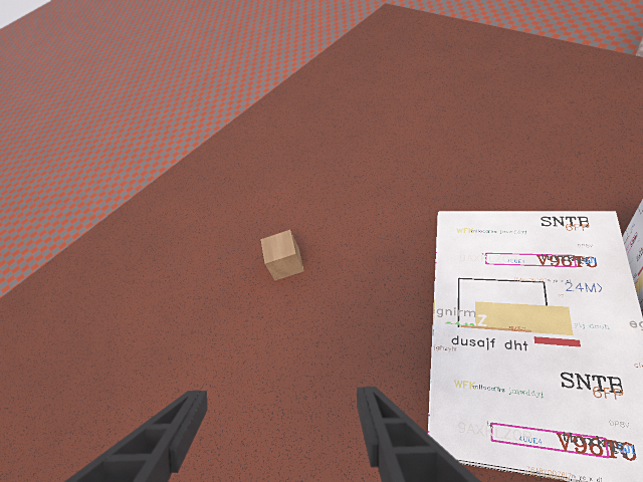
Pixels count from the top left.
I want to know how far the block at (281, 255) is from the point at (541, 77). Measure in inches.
approximately 14.4 inches
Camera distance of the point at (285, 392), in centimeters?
approximately 34.2 centimeters
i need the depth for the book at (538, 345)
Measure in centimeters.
approximately 30.9 centimeters
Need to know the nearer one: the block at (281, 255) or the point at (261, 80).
the block at (281, 255)
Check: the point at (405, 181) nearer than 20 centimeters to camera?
nope
